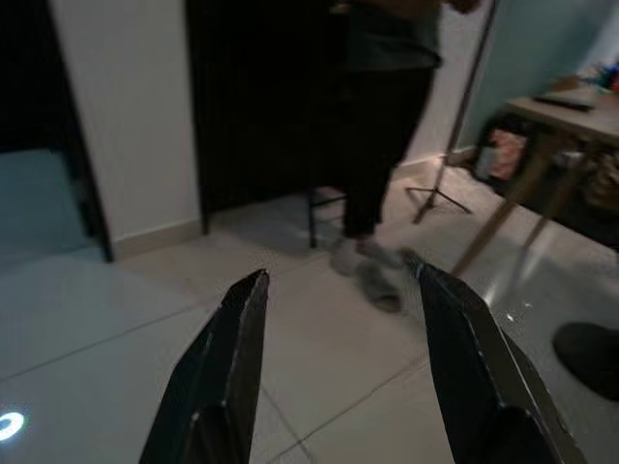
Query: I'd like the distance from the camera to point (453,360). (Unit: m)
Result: Estimated at 0.083 m.
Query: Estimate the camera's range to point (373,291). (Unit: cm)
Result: About 124.7 cm from the camera.
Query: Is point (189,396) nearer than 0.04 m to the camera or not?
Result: no
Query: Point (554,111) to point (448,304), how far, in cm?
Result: That's roughly 109.9 cm.
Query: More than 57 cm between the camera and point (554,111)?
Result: yes
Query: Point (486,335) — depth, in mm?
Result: Close to 77 mm.
